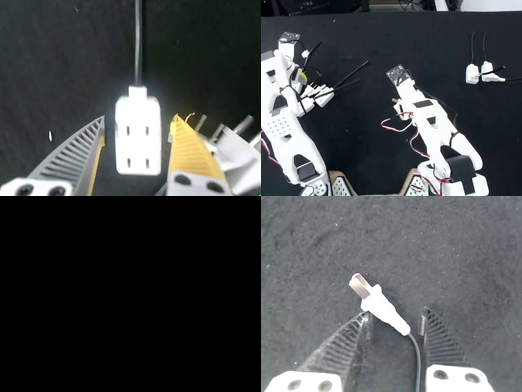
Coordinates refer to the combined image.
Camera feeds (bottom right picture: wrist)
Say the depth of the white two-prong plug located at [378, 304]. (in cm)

11 centimetres

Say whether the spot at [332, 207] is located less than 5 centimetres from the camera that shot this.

No

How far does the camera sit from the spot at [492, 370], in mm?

143 millimetres

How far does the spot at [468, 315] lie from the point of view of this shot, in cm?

14 centimetres

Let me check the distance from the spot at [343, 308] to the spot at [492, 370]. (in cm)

12 centimetres

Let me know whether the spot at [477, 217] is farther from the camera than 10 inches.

No

